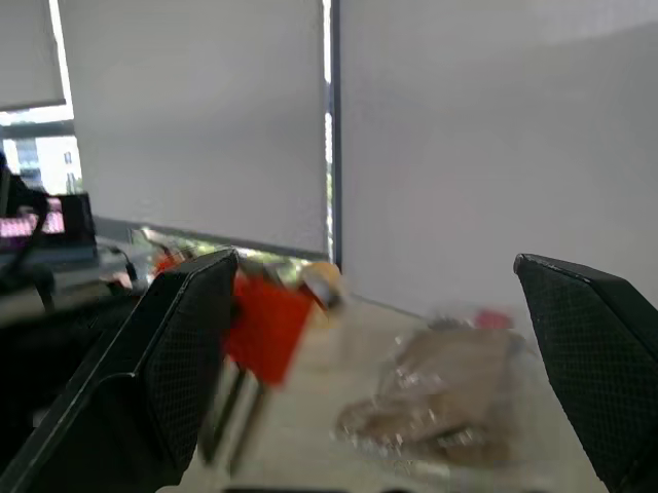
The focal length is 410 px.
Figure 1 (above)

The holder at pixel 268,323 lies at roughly 121 mm from the camera.
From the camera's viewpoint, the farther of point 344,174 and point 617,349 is point 344,174.
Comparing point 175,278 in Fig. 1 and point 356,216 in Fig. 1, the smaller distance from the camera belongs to point 175,278 in Fig. 1.
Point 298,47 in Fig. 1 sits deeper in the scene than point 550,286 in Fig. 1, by 792 mm.
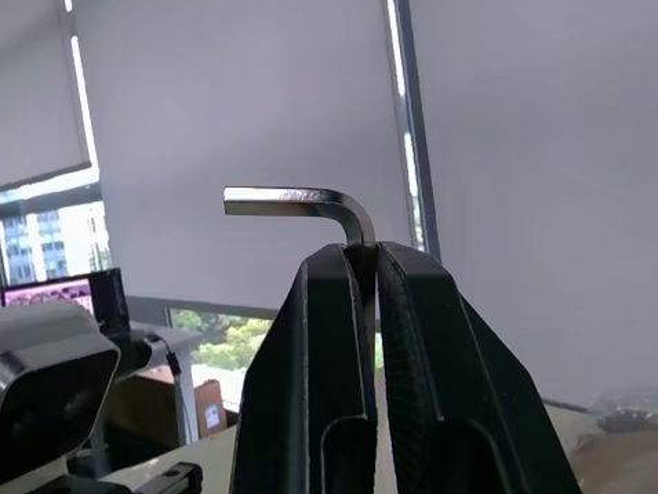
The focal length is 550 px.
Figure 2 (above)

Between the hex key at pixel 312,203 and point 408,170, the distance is 839 mm.
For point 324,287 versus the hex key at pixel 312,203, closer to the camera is point 324,287.
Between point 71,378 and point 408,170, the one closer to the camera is point 71,378.
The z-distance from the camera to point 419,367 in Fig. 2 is 66 mm.
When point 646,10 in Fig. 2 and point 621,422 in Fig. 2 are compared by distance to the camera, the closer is point 621,422 in Fig. 2.
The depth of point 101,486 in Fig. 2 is 161 mm.
